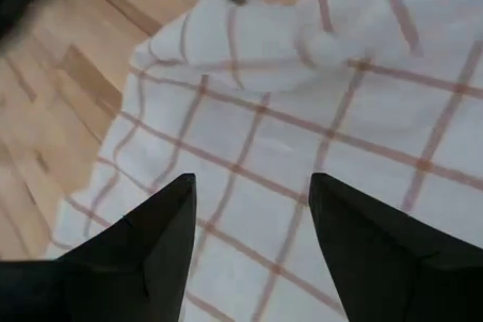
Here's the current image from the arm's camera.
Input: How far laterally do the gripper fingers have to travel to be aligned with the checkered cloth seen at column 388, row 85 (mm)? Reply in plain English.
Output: From here, 103 mm right.
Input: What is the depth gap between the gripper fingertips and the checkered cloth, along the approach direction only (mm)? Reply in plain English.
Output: Close to 143 mm.
